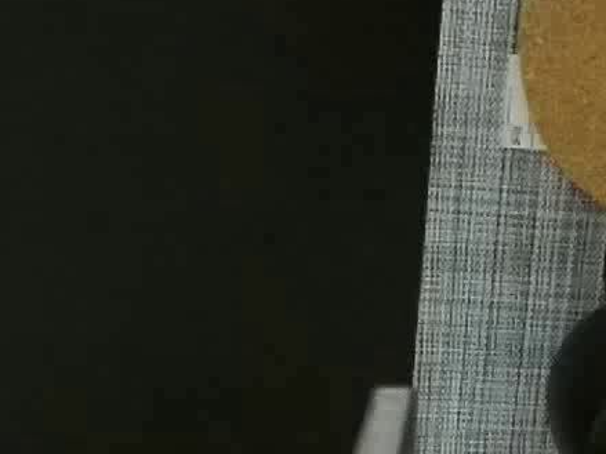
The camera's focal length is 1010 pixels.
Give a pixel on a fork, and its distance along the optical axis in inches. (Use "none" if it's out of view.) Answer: none
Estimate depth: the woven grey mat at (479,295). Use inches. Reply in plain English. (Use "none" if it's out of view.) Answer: The distance between the camera and the woven grey mat at (479,295) comes out to 20.1 inches.
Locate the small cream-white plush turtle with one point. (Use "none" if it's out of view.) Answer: none
